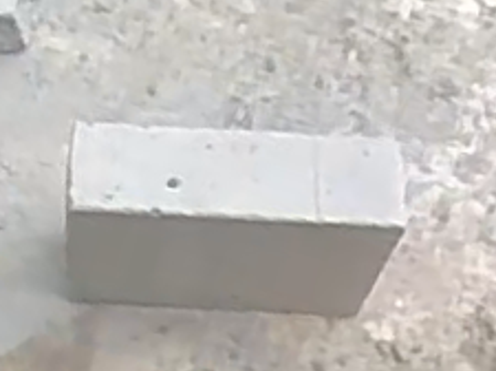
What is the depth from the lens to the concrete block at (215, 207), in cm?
125.0
